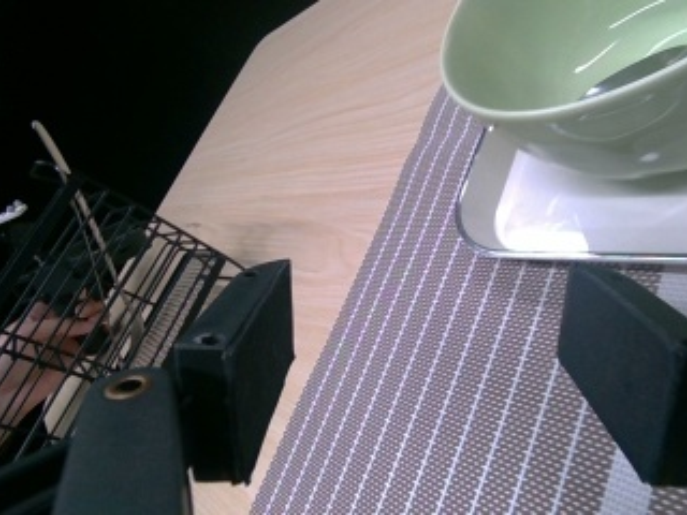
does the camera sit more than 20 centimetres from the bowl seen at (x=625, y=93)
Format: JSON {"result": false}
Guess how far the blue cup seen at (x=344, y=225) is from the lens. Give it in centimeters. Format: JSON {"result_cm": null}
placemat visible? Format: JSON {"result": true}
